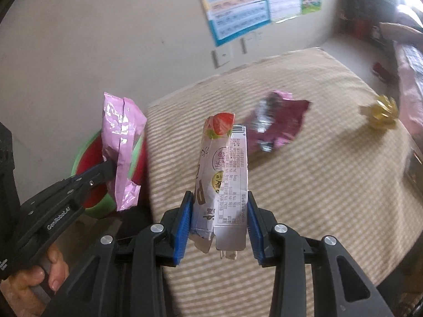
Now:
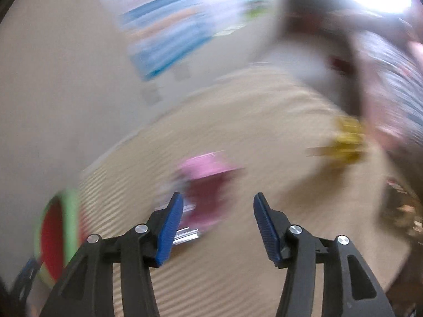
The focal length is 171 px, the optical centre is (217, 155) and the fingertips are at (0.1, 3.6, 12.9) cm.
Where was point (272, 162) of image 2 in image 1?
[329, 113]
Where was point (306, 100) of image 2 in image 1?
[354, 80]
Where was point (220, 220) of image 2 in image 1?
[290, 141]
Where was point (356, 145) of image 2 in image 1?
[390, 115]
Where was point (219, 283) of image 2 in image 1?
[287, 192]
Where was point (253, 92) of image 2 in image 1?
[312, 66]
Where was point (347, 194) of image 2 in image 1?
[383, 150]
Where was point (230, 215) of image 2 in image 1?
[298, 139]
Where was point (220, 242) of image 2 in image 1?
[289, 157]
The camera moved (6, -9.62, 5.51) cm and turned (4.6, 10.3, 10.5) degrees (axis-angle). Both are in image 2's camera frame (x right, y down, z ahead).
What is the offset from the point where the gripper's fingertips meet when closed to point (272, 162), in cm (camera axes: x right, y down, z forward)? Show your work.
In image 1: (329, 113)
Lens distortion: too large to triangulate
Estimated depth ≈ 23.4 cm
Right of the camera ≈ 7.9 cm
Down from the camera ≈ 1.0 cm
From the fingertips = (right, down, depth) - fingertips = (7.9, 1.0, 23.4) - (0.1, 3.6, 12.9) = (7.8, -2.6, 10.5) cm
Would closing now pinch that exact spot? no
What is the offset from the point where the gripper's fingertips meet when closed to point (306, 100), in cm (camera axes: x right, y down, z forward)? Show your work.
In image 1: (354, 80)
Lens distortion: too large to triangulate
Estimated depth ≈ 28.3 cm
Right of the camera ≈ 17.1 cm
Down from the camera ≈ -10.6 cm
From the fingertips = (right, down, depth) - fingertips = (17.1, -10.6, 28.3) - (0.1, 3.6, 12.9) = (17.0, -14.2, 15.4) cm
Would closing now pinch that exact spot? no
